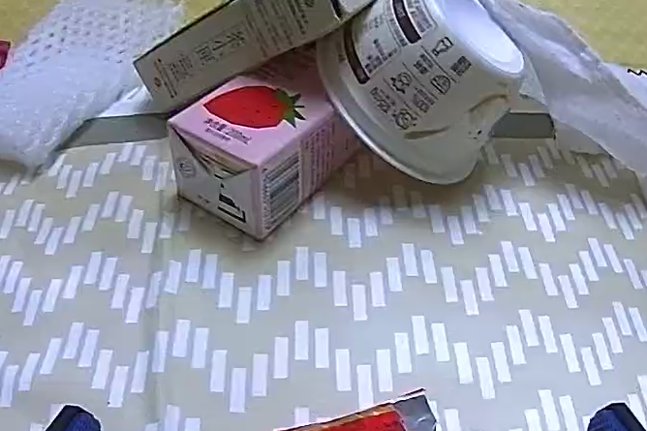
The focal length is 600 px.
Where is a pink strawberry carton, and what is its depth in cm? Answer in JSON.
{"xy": [258, 144], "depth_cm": 22.2}
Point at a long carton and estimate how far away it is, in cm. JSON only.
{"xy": [291, 9], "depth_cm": 22.7}
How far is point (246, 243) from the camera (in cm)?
24.3
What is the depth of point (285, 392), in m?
0.199
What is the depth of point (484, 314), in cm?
22.4
